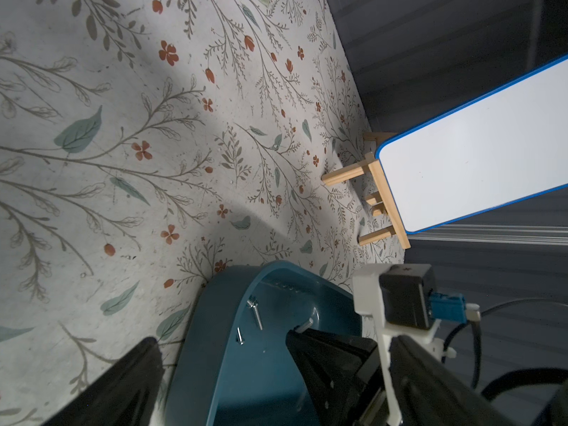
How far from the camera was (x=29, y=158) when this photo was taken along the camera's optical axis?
12.3 centimetres

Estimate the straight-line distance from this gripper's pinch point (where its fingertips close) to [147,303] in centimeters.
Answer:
12.3

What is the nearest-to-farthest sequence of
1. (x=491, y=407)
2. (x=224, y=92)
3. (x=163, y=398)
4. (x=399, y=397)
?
(x=491, y=407) → (x=399, y=397) → (x=163, y=398) → (x=224, y=92)

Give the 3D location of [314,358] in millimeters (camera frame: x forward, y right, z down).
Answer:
(214, 27, 122)

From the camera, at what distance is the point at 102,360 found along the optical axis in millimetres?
149

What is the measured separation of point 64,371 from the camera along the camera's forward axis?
0.439 feet

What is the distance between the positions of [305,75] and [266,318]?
312mm

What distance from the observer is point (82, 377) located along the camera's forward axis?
140 mm

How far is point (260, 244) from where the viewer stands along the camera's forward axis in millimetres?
267

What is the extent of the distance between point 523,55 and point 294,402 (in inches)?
24.50

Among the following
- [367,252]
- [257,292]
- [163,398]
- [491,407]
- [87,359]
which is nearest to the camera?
[491,407]

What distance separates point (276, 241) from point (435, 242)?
0.767m

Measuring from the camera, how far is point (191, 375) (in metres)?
0.162

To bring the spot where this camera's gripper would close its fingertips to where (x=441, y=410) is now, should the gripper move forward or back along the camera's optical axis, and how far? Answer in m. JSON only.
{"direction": "back", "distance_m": 0.026}

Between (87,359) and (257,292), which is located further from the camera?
(257,292)

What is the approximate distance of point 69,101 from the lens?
137mm

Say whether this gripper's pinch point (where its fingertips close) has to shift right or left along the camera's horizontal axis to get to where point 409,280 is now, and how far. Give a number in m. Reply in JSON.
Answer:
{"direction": "right", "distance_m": 0.080}

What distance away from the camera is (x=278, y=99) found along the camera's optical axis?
29.6 centimetres

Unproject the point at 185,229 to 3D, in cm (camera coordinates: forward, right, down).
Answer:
(19.5, -8.2, 1.3)

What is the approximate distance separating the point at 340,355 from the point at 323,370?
0.096 ft

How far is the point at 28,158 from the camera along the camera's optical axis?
0.123 metres

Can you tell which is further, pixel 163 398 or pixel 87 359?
pixel 163 398

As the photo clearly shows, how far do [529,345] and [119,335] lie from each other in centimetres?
87.5

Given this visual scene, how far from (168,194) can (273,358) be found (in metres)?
0.212

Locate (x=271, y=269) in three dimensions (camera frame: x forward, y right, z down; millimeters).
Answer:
(181, -10, 41)

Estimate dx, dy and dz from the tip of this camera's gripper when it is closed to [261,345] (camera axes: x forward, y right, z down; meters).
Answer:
(0.168, -0.021, 0.087)

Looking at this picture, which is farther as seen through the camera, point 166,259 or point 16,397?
point 166,259
